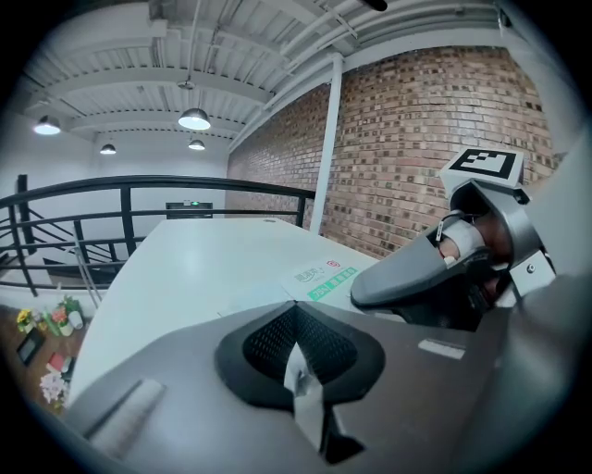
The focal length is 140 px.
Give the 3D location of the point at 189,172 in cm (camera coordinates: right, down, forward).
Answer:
(-399.6, -229.8, 420.8)

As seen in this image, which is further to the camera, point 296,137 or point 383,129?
point 296,137

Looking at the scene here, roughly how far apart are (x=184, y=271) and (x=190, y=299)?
0.268 feet

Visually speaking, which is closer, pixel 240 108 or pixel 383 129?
pixel 383 129

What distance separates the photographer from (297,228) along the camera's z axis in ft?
2.165

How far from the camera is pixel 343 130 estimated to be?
3.635ft

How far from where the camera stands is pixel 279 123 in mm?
1989

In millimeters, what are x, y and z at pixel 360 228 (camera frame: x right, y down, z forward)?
(520, -51, 1089)

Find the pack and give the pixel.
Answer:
[324, 277]

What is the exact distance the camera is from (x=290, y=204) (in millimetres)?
1834

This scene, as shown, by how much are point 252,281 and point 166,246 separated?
0.260m

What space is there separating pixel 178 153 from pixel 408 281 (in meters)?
6.396

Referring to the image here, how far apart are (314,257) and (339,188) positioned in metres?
1.036

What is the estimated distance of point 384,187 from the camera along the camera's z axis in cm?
90.6

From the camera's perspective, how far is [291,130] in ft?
5.708

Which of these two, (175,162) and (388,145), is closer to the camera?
(388,145)

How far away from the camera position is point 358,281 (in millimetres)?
110

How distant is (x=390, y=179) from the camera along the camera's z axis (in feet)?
2.820
